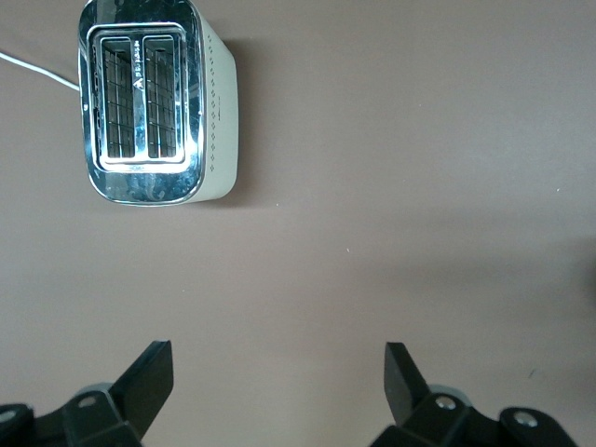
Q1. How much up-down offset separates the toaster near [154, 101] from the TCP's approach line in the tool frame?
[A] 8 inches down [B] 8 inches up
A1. [B]

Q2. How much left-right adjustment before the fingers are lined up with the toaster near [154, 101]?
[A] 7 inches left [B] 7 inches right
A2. [A]

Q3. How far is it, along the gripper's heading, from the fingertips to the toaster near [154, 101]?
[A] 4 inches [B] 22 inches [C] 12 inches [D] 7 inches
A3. [C]

